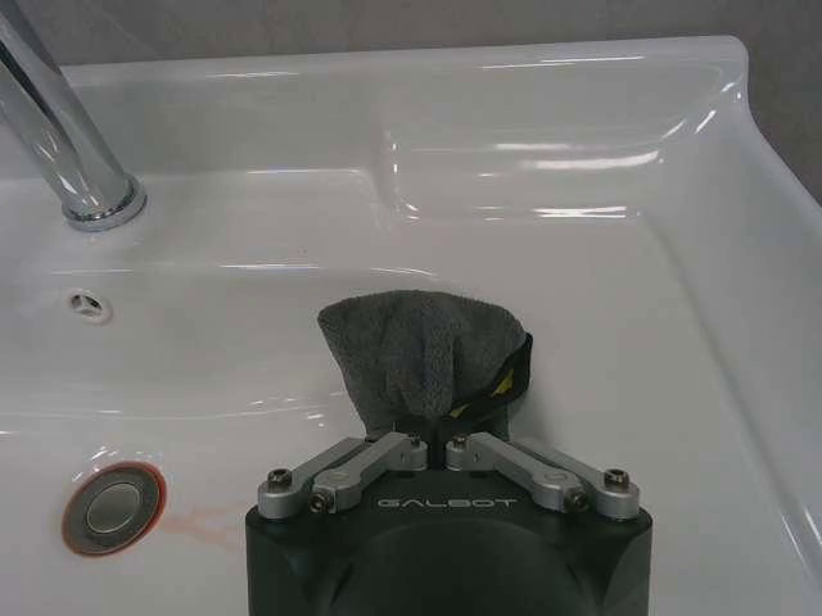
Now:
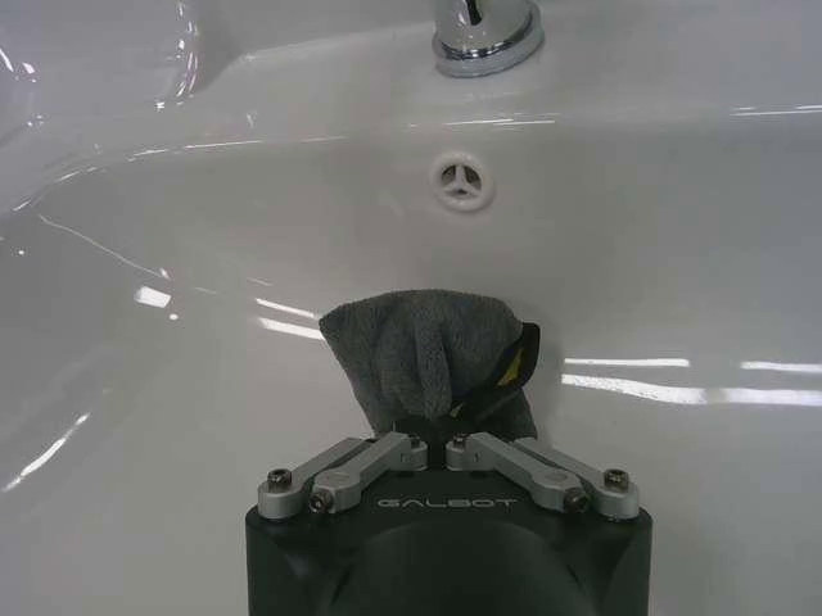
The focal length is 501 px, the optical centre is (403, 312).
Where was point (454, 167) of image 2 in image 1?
[78, 297]
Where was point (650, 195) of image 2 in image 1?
[208, 310]
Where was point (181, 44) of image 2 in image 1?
out of view
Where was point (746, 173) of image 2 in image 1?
[251, 298]
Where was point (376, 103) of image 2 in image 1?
[21, 246]
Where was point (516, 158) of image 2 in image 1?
[122, 289]
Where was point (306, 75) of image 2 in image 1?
out of view
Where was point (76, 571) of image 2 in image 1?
out of view
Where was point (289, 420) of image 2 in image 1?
out of view
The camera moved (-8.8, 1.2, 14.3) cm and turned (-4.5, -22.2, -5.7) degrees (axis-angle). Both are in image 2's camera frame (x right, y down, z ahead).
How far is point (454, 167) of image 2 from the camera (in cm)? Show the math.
In image 1: (78, 297)
Lens distortion: small
With the camera's turn undone = (78, 297) rotated by (4.5, 22.2, 5.7) degrees = (311, 243)
Parallax in x = 311 - 454 = -143 px
Pixels from centre = 311 - 403 = -92 px
Depth = (focal length * move right - pixels from centre * move ahead) / parallax = (501 * (-8.8) - (-92) * 14.3) / (-143) = (-4408.8 - (-1315.6)) / (-143) = -3093.2 / (-143) = 21.6 cm
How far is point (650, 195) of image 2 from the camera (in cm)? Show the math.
In image 1: (208, 310)
Lens distortion: small
With the camera's turn undone = (208, 310) rotated by (4.5, 22.2, 5.7) degrees = (414, 263)
Parallax in x = 414 - 650 = -236 px
Pixels from centre = 414 - 403 = 11 px
Depth = (focal length * move right - pixels from centre * move ahead) / parallax = (501 * (-8.8) - 11 * 14.3) / (-236) = (-4408.8 - 157.3) / (-236) = -4566.1 / (-236) = 19.3 cm
